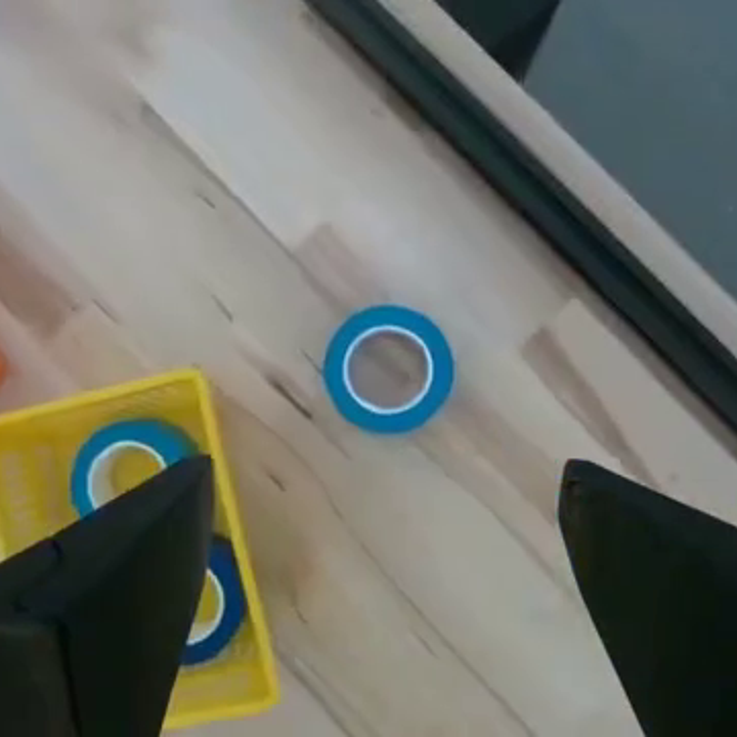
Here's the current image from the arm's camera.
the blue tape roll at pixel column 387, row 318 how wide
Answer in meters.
Roughly 0.061 m
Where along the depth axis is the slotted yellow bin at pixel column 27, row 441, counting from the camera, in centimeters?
Roughly 32.5 cm
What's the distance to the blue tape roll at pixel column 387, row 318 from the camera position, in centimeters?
Roughly 31.4 cm
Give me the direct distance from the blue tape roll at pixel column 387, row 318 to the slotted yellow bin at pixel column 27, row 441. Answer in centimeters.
Roughly 18.6 cm
